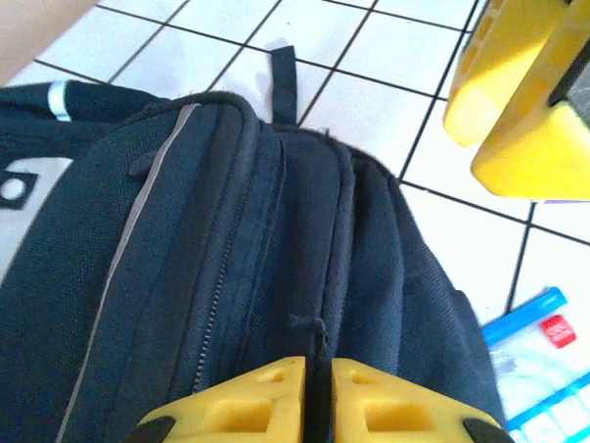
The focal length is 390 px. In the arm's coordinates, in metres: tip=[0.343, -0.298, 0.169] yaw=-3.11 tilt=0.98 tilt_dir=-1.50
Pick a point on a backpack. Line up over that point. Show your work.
Backpack: at (147, 294)
Spot straight below the gripper: (317, 378)
Error right in the picture ≈ -0.050 m
Error up in the picture ≈ 0.025 m
Picture right, in the arm's axes = (cos(yaw), sin(yaw)) = (cos(-3.11), sin(-3.11)) = (-1.000, -0.032)
Picture up, in the arm's axes = (-sin(yaw), cos(yaw)) = (0.032, -1.000)
Move = error right × picture right + error up × picture up = -0.050 × (-1.000, -0.032) + 0.025 × (0.032, -1.000) = (0.051, -0.023) m
Goal = tip + move = (0.343, -0.298) + (0.051, -0.023) = (0.394, -0.321) m
Distance to move = √(0.051² + (-0.023)²) = 0.056 m
Already lined up (within 0.02 m)? 0.056 ≥ 0.02, so no
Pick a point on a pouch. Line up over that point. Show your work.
Pouch: at (557, 392)
Spot straight below the gripper: (317, 378)
Error right in the picture ≈ 0.138 m
Error up in the picture ≈ 0.018 m, ignoring height (the point only appears below the landing spot because of the viewpoint)
Picture right, in the arm's axes = (cos(yaw), sin(yaw)) = (cos(-3.11), sin(-3.11)) = (-1.000, -0.032)
Picture up, in the arm's axes = (-sin(yaw), cos(yaw)) = (0.032, -1.000)
Move = error right × picture right + error up × picture up = 0.138 × (-1.000, -0.032) + 0.018 × (0.032, -1.000) = (-0.137, -0.022) m
Goal = tip + move = (0.343, -0.298) + (-0.137, -0.022) = (0.206, -0.320) m
Distance to move = √((-0.137)² + (-0.022)²) = 0.139 m
Already lined up (within 0.02 m)? 0.139 ≥ 0.02, so no
